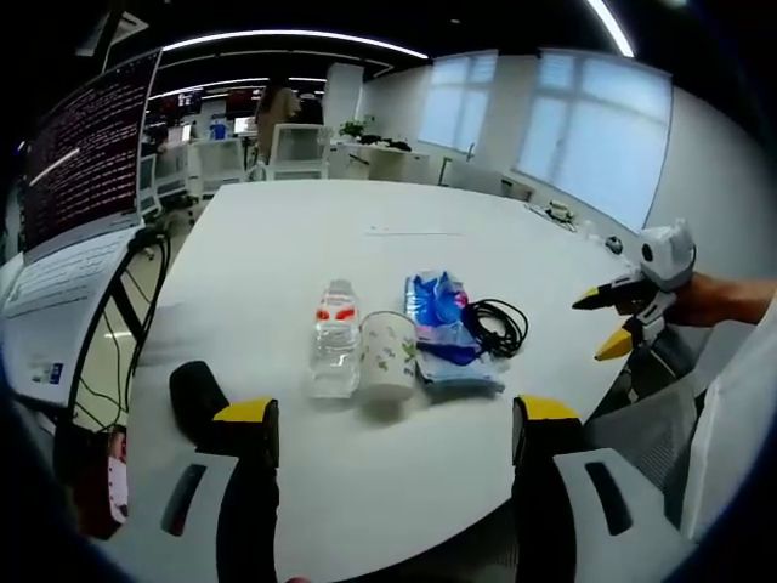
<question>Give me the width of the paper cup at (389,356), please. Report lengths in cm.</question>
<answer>My estimate is 5.4 cm.</answer>
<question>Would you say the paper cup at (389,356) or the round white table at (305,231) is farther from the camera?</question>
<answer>The round white table, it's more distant.</answer>
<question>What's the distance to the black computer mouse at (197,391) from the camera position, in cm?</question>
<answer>Around 18.7 cm.</answer>
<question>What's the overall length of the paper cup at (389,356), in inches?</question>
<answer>My estimate is 3.6 in.</answer>
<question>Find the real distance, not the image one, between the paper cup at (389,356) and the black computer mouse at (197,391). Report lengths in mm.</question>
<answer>roughly 206 mm</answer>
